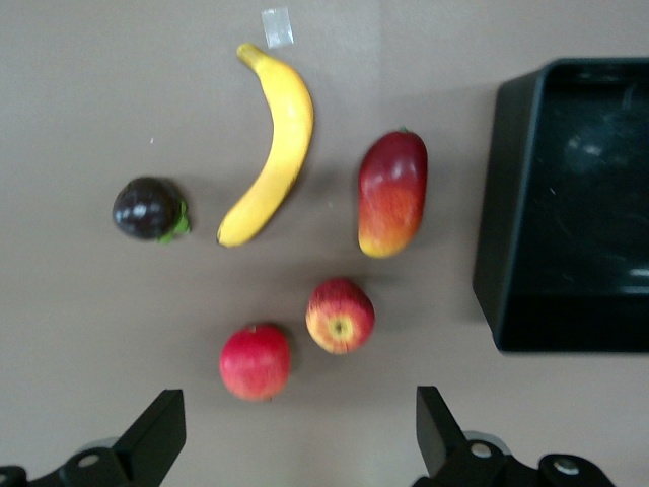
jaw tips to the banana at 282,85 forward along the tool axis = 19.0 centimeters.
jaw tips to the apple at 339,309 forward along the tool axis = 21.9 centimeters.
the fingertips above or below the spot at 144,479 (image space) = Above.
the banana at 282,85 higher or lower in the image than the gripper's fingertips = Higher.
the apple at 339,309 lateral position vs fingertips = Right: 2.1 centimeters.
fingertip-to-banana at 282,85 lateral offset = Left: 2.9 centimeters.
